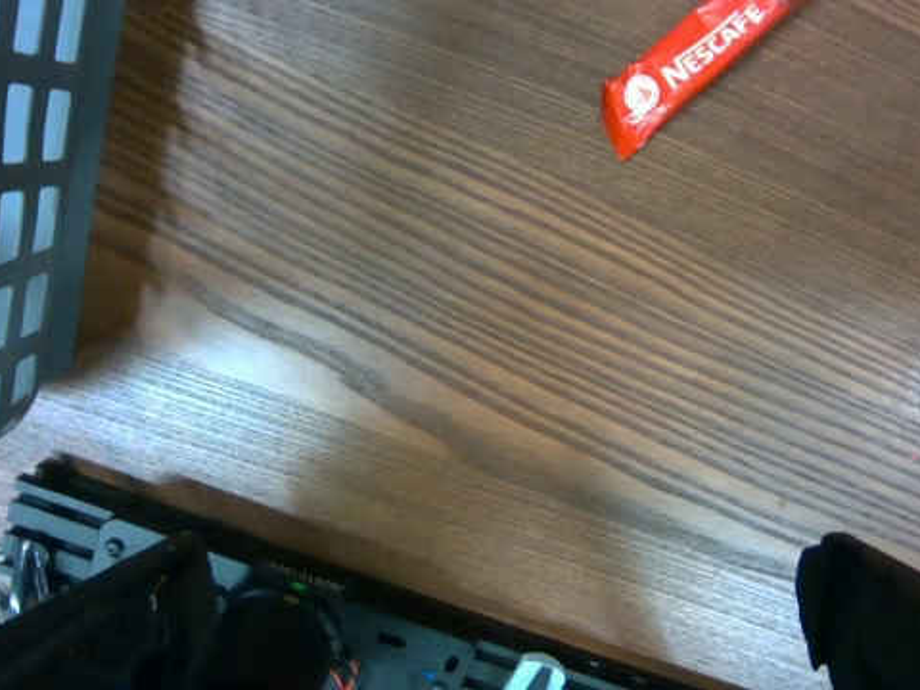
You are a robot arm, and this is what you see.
Would you say the red Nescafe stick sachet at [690, 45] is left or right of the gripper?
right
need the TCP aimed at the red Nescafe stick sachet at [690, 45], camera frame up or down?
up
Along the approach vector, what's the offset from the TCP to the red Nescafe stick sachet at [690, 45] (cm)?
22.3
